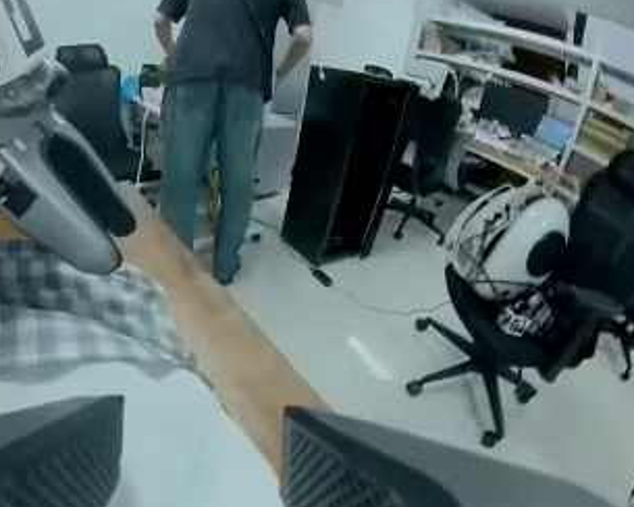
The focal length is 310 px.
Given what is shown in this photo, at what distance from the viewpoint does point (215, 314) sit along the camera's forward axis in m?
0.409

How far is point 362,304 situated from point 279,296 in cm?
42.8

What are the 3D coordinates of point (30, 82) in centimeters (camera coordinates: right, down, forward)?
(-16.6, -10.9, 12.4)

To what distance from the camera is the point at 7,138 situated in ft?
0.367

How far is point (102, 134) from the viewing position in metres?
1.514

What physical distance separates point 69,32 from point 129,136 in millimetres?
760

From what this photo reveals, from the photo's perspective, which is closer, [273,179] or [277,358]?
[277,358]

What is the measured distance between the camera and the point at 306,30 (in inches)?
44.85

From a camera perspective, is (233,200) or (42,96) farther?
(233,200)

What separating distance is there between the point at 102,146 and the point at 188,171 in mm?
897

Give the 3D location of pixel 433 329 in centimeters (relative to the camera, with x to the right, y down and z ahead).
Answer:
(59.3, 37.4, 163.7)

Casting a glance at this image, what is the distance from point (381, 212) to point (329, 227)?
38.7cm

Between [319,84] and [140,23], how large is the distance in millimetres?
1212

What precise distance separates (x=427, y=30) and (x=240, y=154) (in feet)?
10.635

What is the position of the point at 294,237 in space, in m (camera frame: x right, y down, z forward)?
(-0.130, -0.091, 1.874)

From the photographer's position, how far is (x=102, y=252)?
153 mm

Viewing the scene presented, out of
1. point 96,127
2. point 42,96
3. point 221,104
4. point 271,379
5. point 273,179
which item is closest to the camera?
point 42,96

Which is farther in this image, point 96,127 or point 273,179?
point 273,179

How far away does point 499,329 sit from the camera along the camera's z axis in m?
1.063

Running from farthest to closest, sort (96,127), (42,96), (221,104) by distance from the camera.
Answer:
(96,127)
(221,104)
(42,96)

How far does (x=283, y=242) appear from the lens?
1946mm

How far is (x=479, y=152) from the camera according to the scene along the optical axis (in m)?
2.376

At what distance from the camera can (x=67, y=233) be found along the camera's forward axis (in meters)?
0.138
